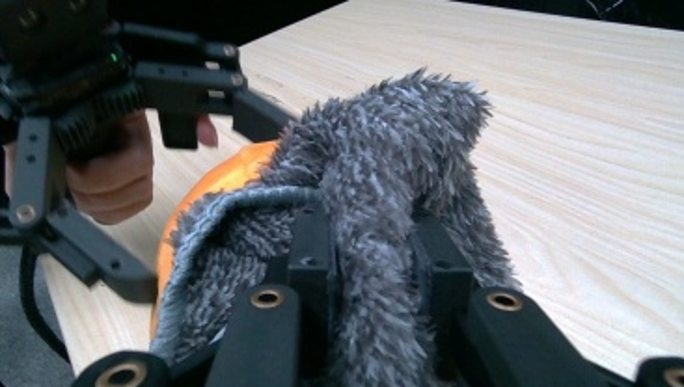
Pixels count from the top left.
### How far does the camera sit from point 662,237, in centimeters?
The camera is 24.1 centimeters from point 662,237.

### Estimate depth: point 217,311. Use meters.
About 0.089 meters from the camera.

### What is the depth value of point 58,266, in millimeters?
It's about 290 millimeters away.

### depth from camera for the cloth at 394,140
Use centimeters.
It's roughly 9.2 centimeters from the lens.

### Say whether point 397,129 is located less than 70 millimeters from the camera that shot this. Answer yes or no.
no

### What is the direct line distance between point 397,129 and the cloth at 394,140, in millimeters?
3 millimeters or so.

